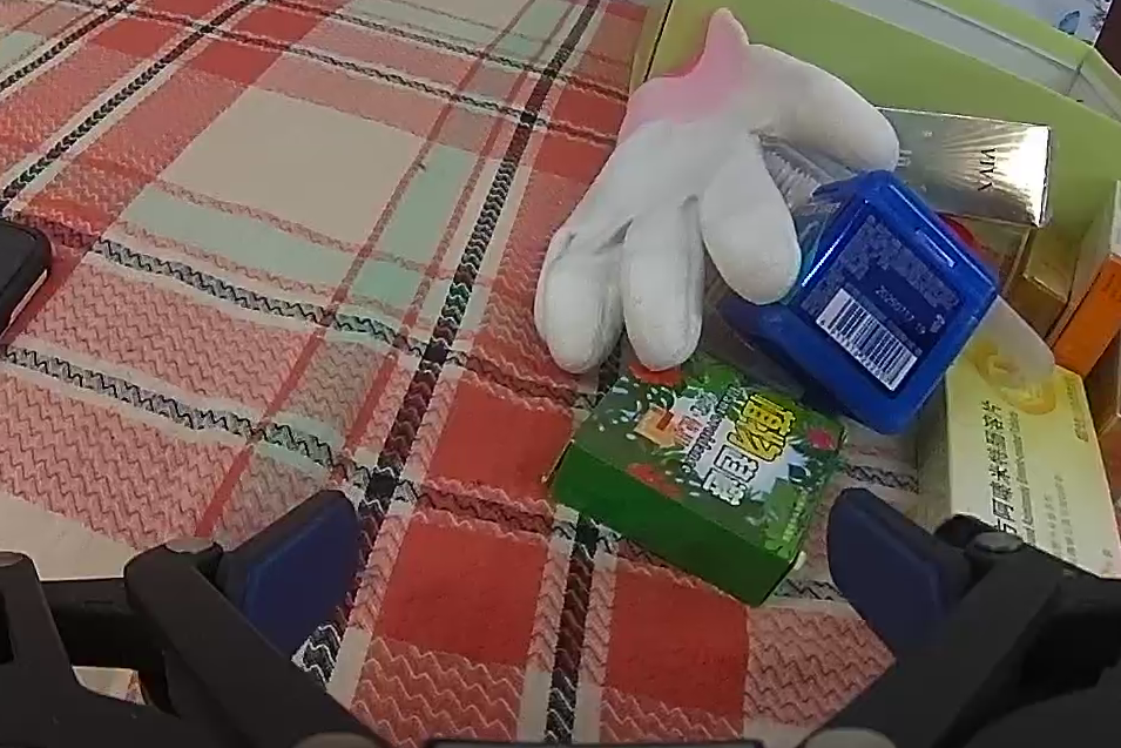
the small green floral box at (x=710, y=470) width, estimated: 0.060 meters.
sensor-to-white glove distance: 0.251 meters.
